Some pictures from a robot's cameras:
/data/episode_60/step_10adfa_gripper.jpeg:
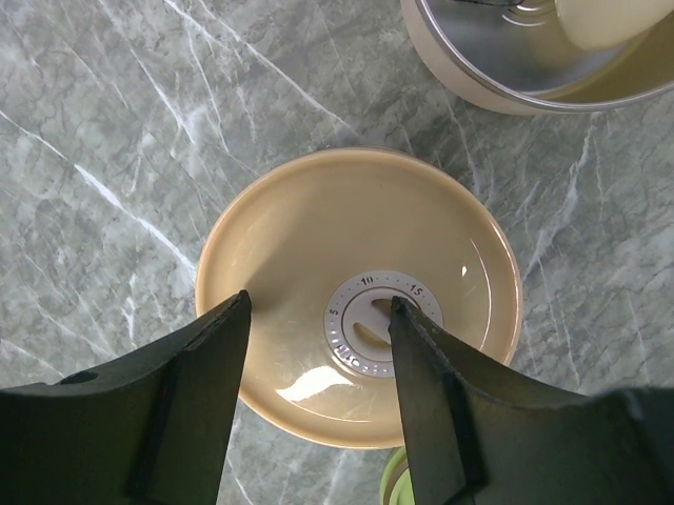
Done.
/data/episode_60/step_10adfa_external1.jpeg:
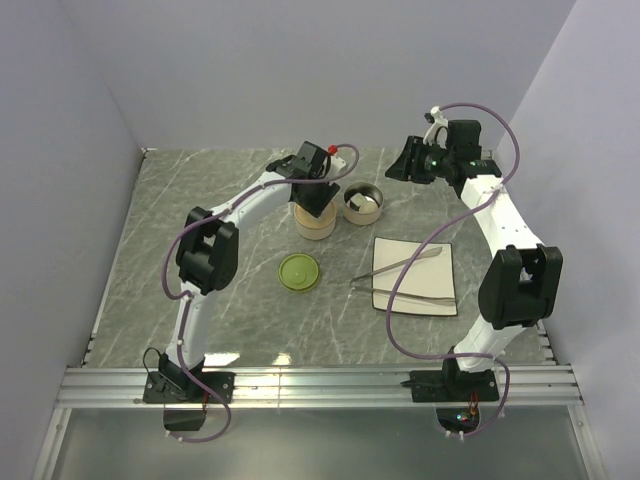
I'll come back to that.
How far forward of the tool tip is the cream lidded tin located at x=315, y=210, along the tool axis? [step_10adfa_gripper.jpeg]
19 millimeters

